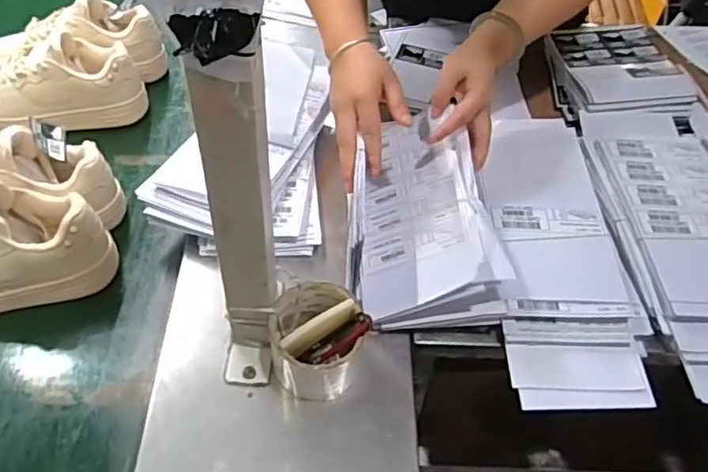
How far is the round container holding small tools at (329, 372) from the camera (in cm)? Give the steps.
Endpoints: (314, 281), (314, 401)
Actual size ≈ 10.8 cm
Size in the image = 401 − 281 = 120 px
Focal length ≈ 620 px
Depth = focal length × actual size ÷ size in the image = 620 × 10.8 ÷ 120 = 55.8 cm
